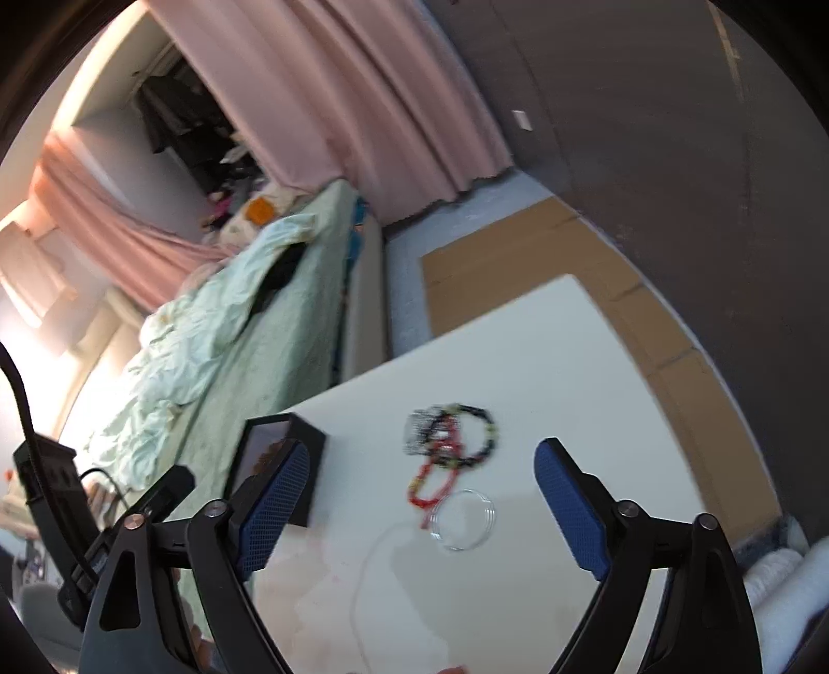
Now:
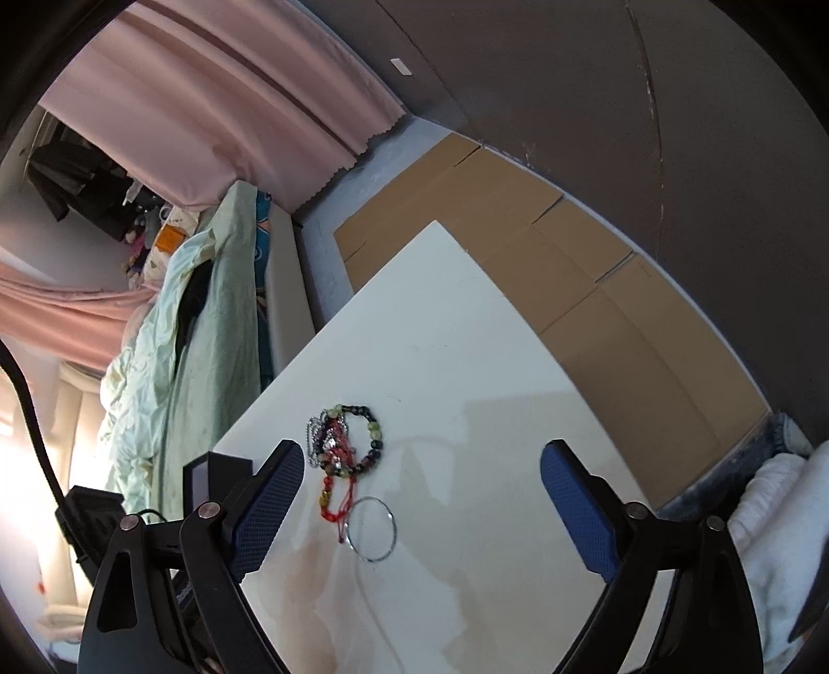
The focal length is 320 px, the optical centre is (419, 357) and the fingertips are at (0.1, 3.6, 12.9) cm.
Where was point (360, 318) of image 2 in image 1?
[484, 338]
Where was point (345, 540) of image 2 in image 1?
[430, 526]
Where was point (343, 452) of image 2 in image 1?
[452, 445]
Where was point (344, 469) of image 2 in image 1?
[454, 459]
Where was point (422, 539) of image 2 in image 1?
[518, 539]
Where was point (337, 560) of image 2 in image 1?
[412, 546]
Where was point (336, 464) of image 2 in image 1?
[445, 453]
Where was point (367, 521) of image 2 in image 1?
[460, 512]
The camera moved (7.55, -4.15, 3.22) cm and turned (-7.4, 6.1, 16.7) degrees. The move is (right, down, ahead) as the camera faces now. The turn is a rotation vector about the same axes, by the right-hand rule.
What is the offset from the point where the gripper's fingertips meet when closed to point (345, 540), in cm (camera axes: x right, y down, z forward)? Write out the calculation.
Match in image 1: (430, 526)
Lens distortion: too large to triangulate
Depth ~ 21.7 cm
Right of the camera ~ -5.8 cm
Down from the camera ~ 14.4 cm
Offset = (right, down, depth) - fingertips = (-5.8, 14.4, 21.7) - (0.1, 3.6, 12.9) = (-5.9, 10.8, 8.8) cm
Is that point where the fingertips would close? no
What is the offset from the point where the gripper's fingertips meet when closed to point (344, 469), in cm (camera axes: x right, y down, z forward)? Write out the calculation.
Match in image 1: (454, 459)
Lens distortion: too large to triangulate
Depth ~ 22.9 cm
Right of the camera ~ -5.7 cm
Down from the camera ~ 8.6 cm
Offset = (right, down, depth) - fingertips = (-5.7, 8.6, 22.9) - (0.1, 3.6, 12.9) = (-5.8, 5.0, 10.0) cm
Is that point where the fingertips would close? no
